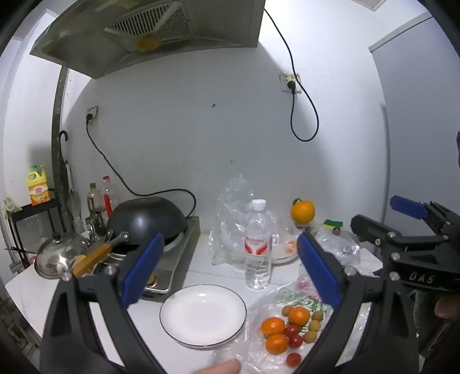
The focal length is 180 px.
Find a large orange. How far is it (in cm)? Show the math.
Position in the image: (302, 212)
Endpoints: (302, 200), (302, 224)
Size in pixels = 224 - 200 = 24 px
Actual size ≈ 8.8 cm
Distance = focal length · actual size / size in pixels = 180 · 8.8 / 24 = 66.0 cm
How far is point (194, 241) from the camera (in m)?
0.667
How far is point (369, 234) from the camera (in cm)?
10.4
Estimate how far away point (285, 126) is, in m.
0.666
